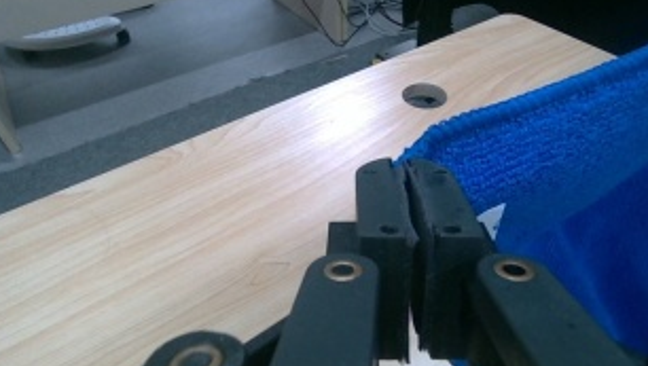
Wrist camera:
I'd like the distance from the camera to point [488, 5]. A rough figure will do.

66 in.

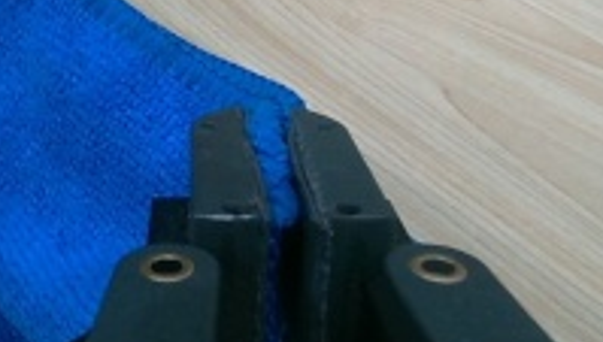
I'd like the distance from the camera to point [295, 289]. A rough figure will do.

3 in.

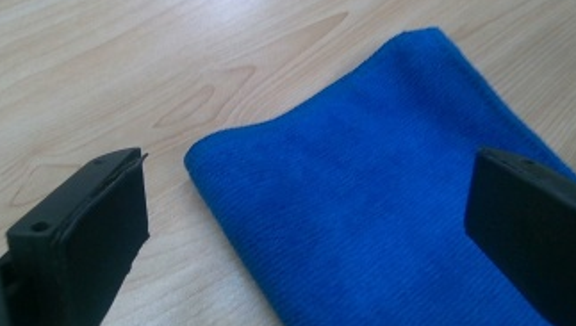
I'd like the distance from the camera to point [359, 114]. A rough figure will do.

7 in.

